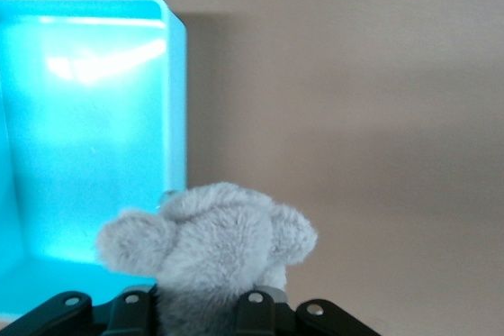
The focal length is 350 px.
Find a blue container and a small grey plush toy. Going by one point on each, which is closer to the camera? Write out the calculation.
Blue container: pixel (65, 85), depth ~ 40.1 cm
Small grey plush toy: pixel (219, 240), depth ~ 12.4 cm
Comparison: 12.4 < 40.1
Closer: small grey plush toy
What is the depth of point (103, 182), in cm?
42.9
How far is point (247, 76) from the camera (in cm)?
37.8
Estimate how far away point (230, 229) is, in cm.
12.7
